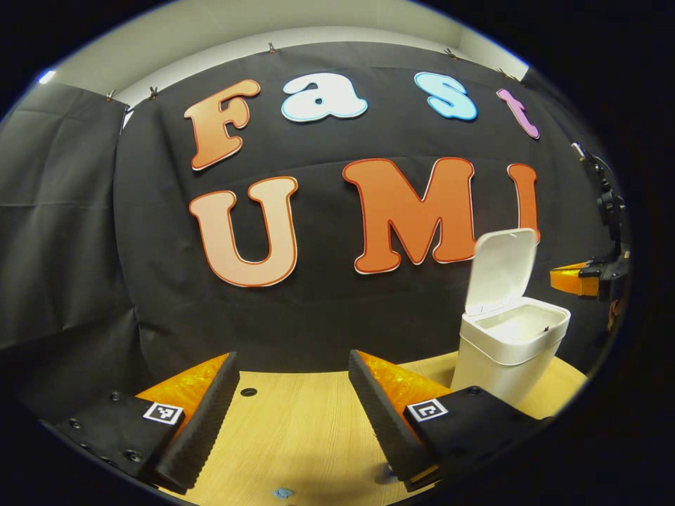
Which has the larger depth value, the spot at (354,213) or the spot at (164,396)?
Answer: The spot at (354,213).
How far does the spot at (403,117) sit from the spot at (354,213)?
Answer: 36.9 cm.
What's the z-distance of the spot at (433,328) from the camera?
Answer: 60.0 cm.
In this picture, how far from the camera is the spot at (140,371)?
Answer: 43.1 cm.
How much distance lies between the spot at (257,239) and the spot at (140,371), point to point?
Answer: 66.9 cm.
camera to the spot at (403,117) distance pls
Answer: 52.6 cm.
